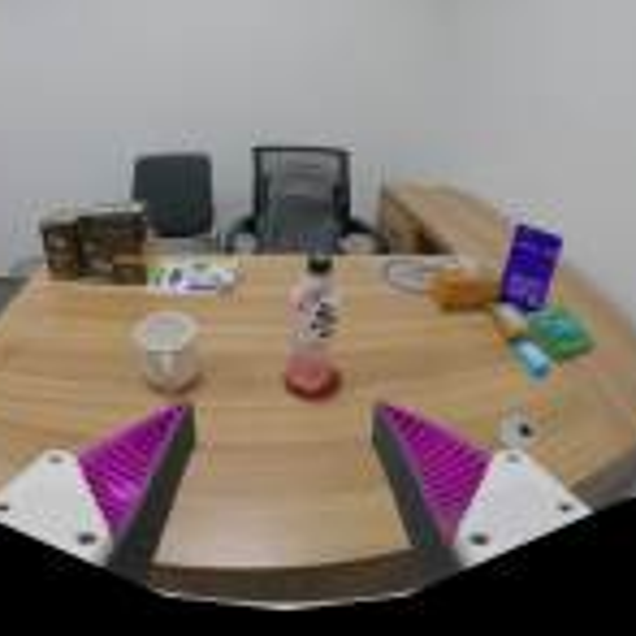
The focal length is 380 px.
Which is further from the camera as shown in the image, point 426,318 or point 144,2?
point 144,2

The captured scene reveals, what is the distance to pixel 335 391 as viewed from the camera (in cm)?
56.9

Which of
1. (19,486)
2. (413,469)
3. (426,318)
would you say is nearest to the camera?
(19,486)

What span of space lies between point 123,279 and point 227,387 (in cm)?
38.9

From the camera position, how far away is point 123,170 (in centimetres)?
170.3

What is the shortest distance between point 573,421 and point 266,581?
20.88 inches

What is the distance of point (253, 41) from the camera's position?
1.46 meters

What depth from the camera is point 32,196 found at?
5.395ft

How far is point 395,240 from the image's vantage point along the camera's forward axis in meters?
1.53

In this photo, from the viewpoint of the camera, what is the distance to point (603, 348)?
2.248ft

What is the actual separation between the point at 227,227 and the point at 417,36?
1.51 metres

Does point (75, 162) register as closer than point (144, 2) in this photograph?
No

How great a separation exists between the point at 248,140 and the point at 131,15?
0.95 metres

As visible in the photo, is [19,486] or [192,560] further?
[192,560]

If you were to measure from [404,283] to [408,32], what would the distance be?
5.201 feet

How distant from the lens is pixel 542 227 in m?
1.23

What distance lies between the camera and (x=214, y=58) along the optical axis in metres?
1.48

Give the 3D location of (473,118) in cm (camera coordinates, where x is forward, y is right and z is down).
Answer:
(154.9, 78.7, -93.5)

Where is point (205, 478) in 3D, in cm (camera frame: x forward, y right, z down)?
(42.0, -13.2, 20.0)

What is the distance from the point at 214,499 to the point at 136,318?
0.41 meters

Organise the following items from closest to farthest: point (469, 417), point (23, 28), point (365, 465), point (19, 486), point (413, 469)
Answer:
point (19, 486) → point (413, 469) → point (365, 465) → point (469, 417) → point (23, 28)

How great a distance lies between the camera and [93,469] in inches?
3.61

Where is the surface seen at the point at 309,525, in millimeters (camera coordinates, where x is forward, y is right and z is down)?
(384, -5, 238)
